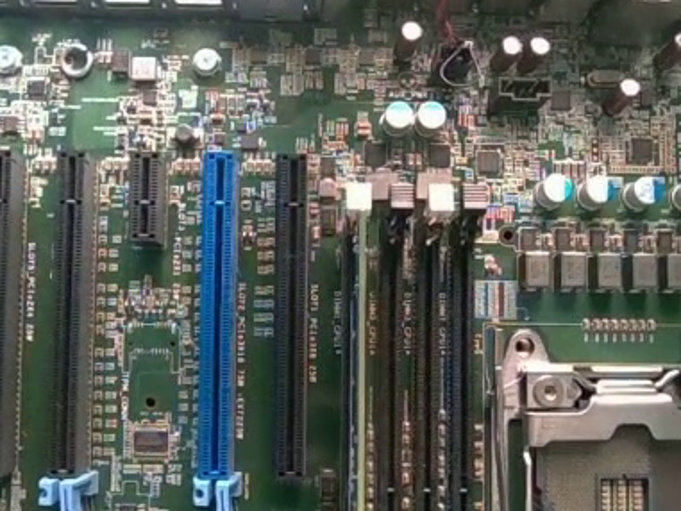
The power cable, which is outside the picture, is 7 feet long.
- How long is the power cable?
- 7 feet
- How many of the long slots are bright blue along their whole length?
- Just one
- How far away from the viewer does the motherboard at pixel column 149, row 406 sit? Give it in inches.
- Approximately 8 in.
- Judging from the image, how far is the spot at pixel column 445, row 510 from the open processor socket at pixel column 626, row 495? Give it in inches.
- Approximately 2 in.
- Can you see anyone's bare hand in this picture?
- No, no hand in view
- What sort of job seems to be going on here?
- Assembling or servicing a computer
